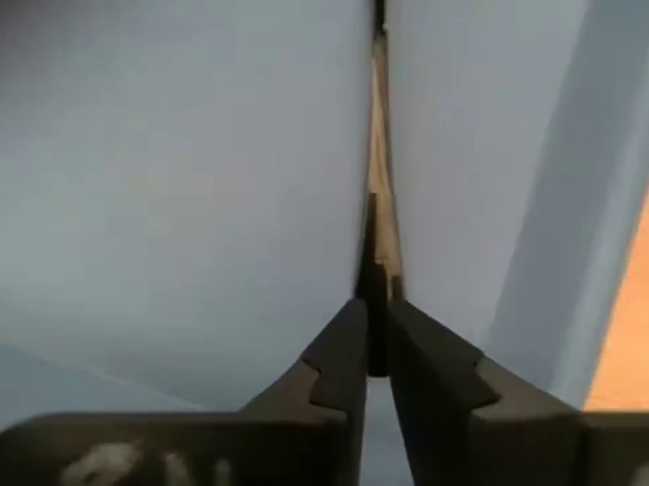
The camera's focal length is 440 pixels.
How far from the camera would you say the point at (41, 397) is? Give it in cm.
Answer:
12.7
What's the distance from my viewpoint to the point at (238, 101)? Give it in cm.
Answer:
13.5
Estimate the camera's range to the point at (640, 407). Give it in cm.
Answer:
13.5
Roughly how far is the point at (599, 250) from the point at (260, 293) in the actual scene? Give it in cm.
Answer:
10.0
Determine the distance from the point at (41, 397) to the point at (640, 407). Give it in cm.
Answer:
18.2
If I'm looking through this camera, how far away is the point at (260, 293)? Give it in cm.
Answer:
13.2
